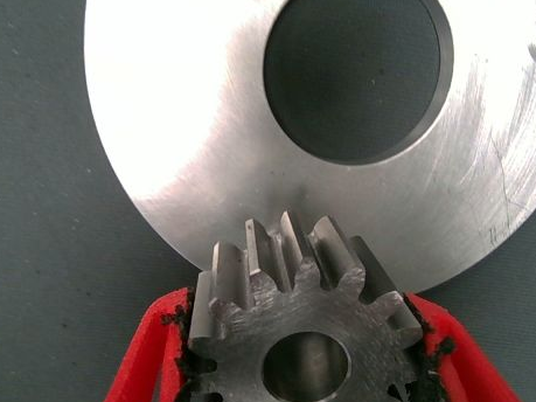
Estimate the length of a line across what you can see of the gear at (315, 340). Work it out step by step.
Real size: about 3.7 cm
Edges: (192, 324), (405, 352)
Apparent size = sqrt((405 - 192)^2 + (352 - 324)^2) = 215 px
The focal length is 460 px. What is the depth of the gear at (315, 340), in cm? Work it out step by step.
Distance = focal length * real size / apparent size = 460 * 3.7 / 215 = 7.9 cm
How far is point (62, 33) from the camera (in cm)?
11.2
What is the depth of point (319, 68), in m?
0.121
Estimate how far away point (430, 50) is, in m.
0.122
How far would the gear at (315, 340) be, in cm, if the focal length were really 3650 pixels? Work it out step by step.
Distance = focal length * real size / apparent size = 3650 * 3.7 / 215 = 62.8 cm
